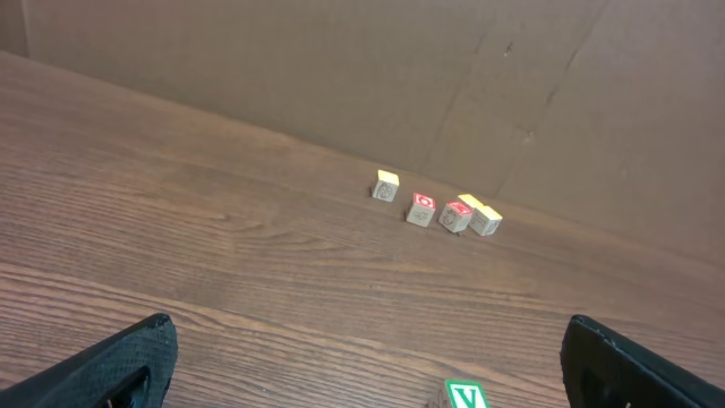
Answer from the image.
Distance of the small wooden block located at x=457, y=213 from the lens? around 19.5in
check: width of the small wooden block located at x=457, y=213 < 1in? no
